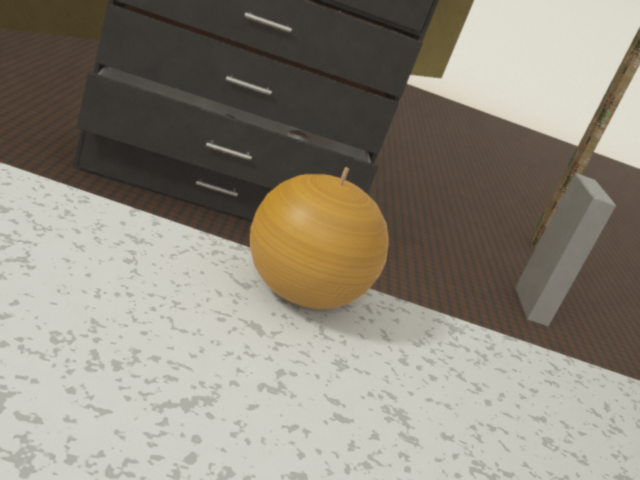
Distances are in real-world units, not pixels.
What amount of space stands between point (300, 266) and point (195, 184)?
5.472 feet

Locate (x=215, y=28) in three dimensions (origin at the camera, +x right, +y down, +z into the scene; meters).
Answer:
(-0.251, -0.507, 1.768)

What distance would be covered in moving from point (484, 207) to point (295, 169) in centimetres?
129.3

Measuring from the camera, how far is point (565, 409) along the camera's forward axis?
0.43m

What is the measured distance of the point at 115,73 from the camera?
6.575 feet

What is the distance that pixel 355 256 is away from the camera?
395 mm

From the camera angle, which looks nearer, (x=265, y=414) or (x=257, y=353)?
(x=265, y=414)

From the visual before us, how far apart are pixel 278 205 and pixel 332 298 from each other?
2.32 inches

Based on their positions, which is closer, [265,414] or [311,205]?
[265,414]

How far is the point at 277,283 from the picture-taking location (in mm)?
406

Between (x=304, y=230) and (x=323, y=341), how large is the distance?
64mm

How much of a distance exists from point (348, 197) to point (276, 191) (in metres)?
0.04

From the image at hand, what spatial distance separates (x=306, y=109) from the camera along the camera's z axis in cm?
185.8

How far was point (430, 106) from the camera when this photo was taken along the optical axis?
169.85 inches

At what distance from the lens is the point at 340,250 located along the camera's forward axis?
1.281ft

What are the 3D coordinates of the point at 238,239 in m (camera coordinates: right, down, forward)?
(-0.217, -0.001, 1.962)

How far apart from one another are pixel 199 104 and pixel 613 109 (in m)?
1.40

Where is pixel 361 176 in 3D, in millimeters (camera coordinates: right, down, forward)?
(106, -162, 1881)

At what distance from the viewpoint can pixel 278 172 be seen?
187.2 cm

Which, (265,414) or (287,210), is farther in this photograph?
(287,210)

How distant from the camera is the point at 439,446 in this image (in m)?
0.36
